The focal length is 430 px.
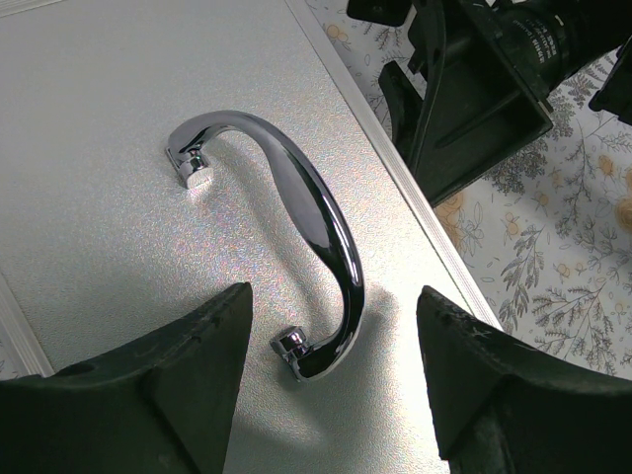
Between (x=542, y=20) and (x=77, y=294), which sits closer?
(x=77, y=294)

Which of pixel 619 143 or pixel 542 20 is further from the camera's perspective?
pixel 619 143

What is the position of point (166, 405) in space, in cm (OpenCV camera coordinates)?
(-2.7, 3.0, 7.7)

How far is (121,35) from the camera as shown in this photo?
16.5cm

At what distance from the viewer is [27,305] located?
0.463 feet

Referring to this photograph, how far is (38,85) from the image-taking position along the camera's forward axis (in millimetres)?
157

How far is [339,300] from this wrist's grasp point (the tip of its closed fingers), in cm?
1.1

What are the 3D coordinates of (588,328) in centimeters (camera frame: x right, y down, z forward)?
(24.7, 8.3, 36.9)

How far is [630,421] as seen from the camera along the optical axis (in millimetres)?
43

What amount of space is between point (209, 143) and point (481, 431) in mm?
131

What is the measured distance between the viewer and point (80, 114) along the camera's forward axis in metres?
0.157

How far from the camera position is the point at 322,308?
0.514 feet

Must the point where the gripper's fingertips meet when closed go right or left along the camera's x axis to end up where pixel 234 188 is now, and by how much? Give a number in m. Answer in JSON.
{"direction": "left", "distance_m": 0.035}

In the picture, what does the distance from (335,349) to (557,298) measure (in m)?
0.309

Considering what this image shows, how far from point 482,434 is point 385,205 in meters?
0.108

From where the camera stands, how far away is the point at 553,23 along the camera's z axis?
0.773 feet

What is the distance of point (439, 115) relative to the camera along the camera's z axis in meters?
0.213

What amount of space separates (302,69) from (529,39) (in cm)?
14.1

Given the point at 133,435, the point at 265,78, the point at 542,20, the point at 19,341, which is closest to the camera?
the point at 133,435

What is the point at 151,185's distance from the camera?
0.155 metres

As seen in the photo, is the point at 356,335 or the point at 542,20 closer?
the point at 356,335

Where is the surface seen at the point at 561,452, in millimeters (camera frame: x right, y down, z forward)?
(33, 29, 54)

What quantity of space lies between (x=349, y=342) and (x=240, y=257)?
49 millimetres

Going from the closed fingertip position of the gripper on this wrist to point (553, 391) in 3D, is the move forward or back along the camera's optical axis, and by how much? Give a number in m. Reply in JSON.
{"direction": "back", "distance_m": 0.094}

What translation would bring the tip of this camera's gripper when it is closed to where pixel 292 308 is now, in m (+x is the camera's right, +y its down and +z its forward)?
(-0.014, 0.006, 0.005)

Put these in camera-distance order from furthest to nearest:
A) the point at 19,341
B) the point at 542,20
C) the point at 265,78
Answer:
1. the point at 542,20
2. the point at 265,78
3. the point at 19,341
